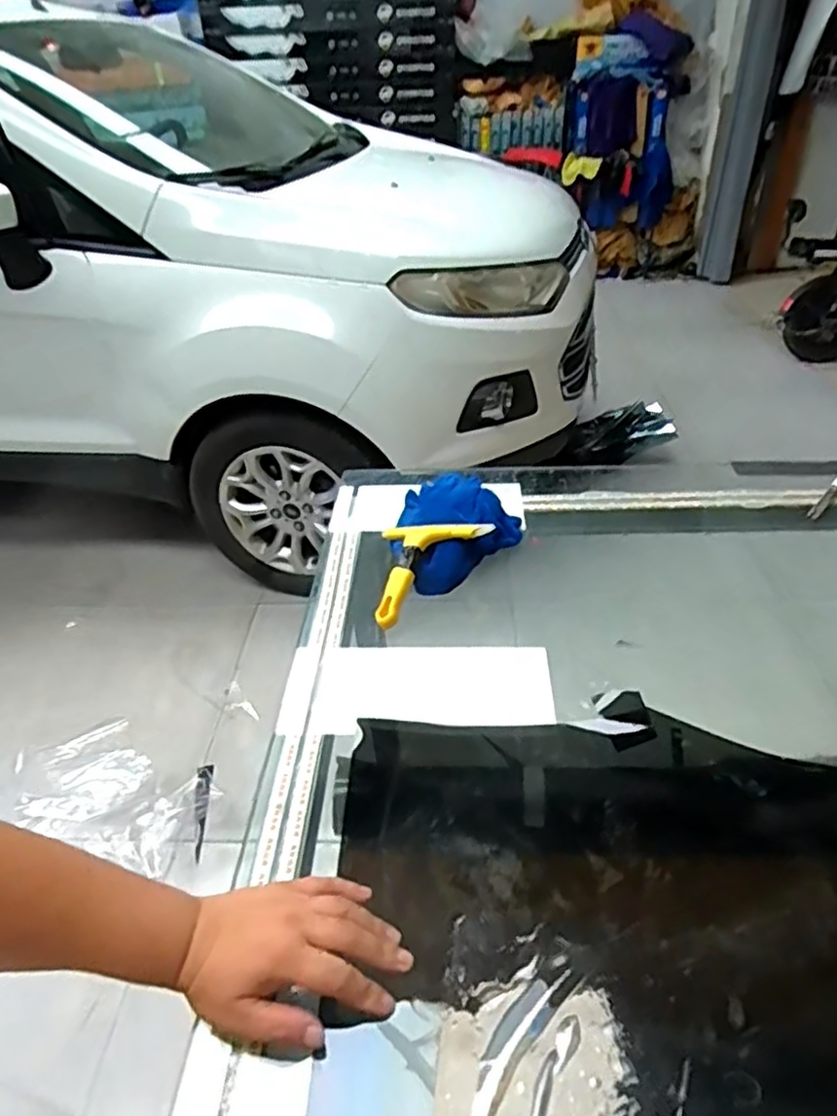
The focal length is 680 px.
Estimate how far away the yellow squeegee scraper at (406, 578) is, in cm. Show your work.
Endpoints: (382, 630), (493, 524)
Actual span ≈ 16.9 cm
Span in the image = √((493 - 382)² + (630 - 524)²) = 153 px
Depth = focal length · actual span / span in the image = 680 · 16.9 / 153 = 75.1 cm
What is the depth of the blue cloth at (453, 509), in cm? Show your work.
Endpoints: (415, 590), (518, 517)
Actual span ≈ 15.5 cm
Span in the image = √((518 - 415)² + (590 - 517)²) = 126 px
Depth = focal length · actual span / span in the image = 680 · 15.5 / 126 = 83.7 cm
